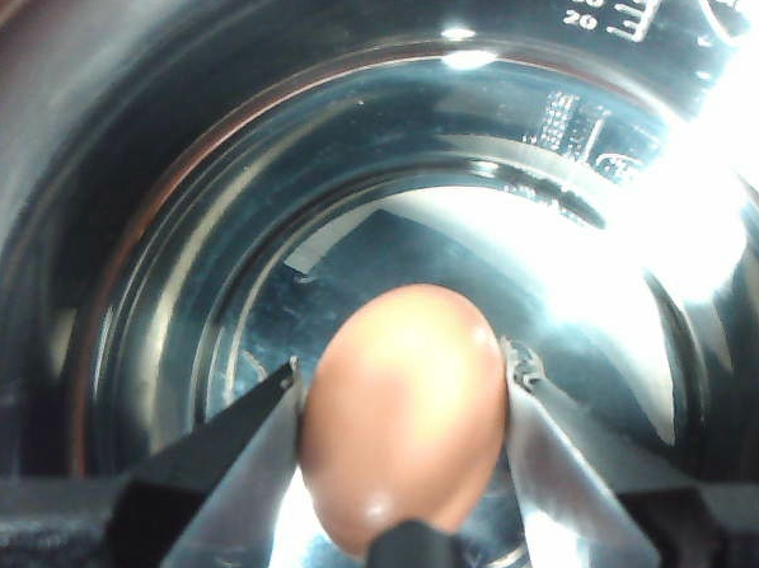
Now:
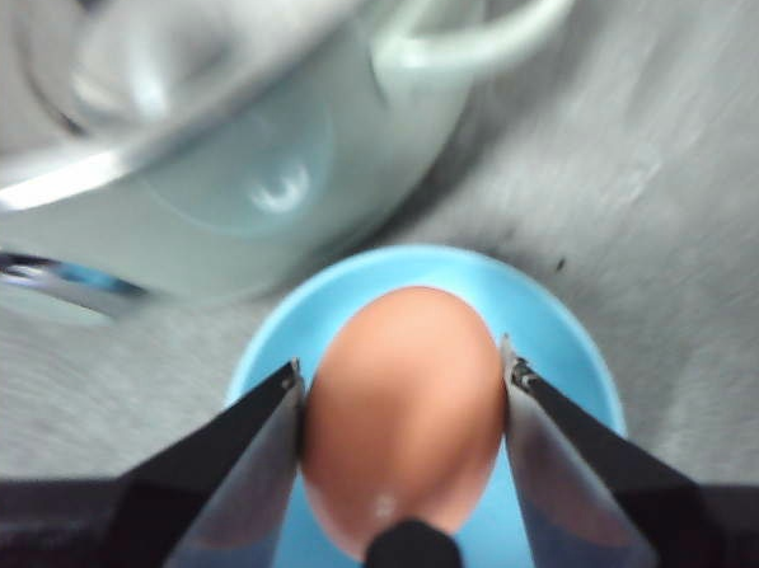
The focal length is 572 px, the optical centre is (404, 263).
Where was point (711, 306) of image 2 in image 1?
out of view
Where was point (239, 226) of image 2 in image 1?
out of view
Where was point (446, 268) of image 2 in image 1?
out of view
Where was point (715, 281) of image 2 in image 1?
out of view
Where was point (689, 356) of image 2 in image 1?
out of view
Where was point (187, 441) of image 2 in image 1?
on the gripper
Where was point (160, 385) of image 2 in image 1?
out of view
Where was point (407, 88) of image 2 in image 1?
out of view
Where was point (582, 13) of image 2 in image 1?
out of view
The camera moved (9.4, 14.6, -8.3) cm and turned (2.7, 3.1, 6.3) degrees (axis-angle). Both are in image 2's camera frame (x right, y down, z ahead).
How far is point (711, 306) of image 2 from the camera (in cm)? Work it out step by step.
In image 1: out of view, so can't triangulate
Depth ≈ 22.6 cm
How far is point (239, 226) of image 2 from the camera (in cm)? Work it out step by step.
In image 1: out of view, so can't triangulate
Depth ≈ 15.6 cm
